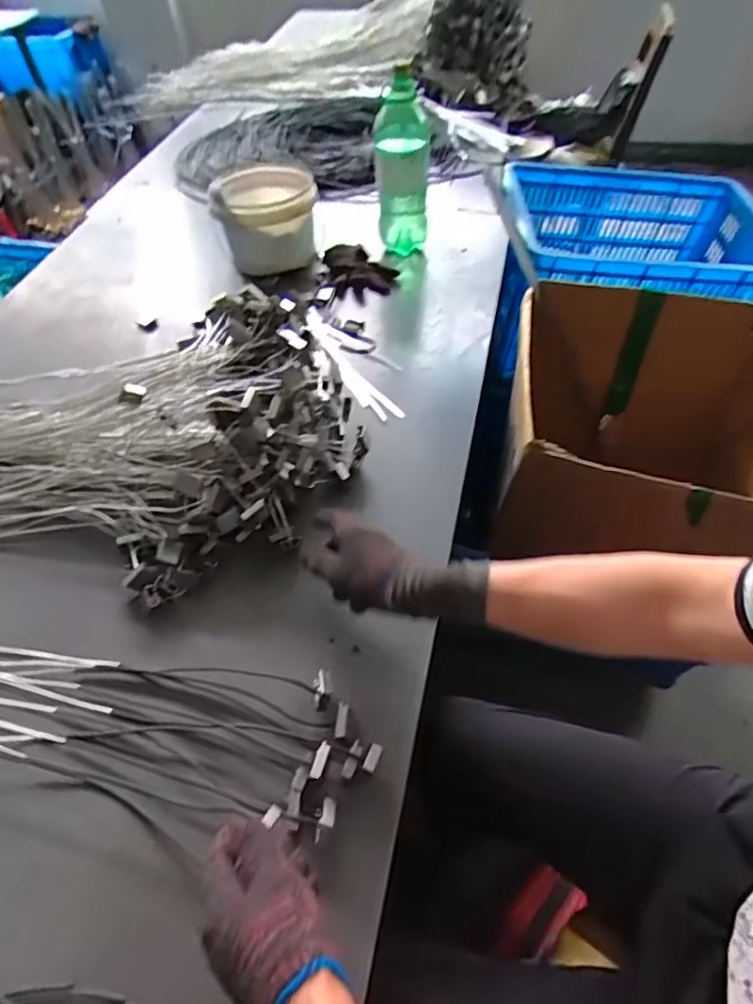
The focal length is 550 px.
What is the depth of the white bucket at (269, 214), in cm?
116.0
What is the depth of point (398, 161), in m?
1.04
